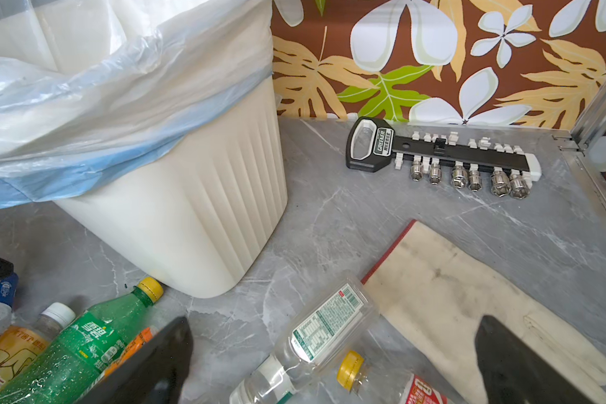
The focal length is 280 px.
Q: If a plan requires the beige glove at (433,290) to be right of the gripper in the camera view, is that requirement met?
A: yes
Q: To measure how far the green-labelled bottle at (34,398) is from the gripper, holding the tape's zero end at the green-labelled bottle at (34,398), which way would the tape run as seen from the camera, right or left?
A: right
Q: Which direction, right or left, do you sweep the green-labelled bottle at (34,398) to get it closer to the gripper, as the camera sees it?
A: right
